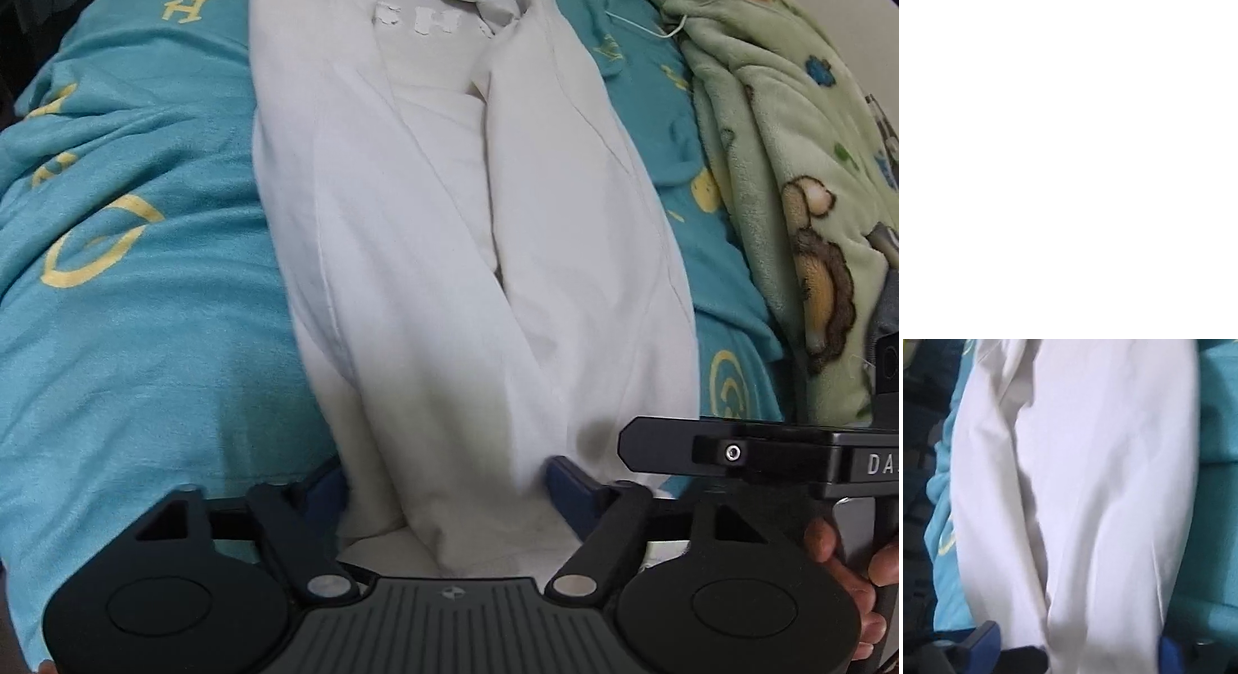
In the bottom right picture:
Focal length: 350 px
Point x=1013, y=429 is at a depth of 11.3 inches.
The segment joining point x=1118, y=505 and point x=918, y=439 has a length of 58.6 inches.
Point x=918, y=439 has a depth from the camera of 56.7 inches.
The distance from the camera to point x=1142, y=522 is 5.9 inches.
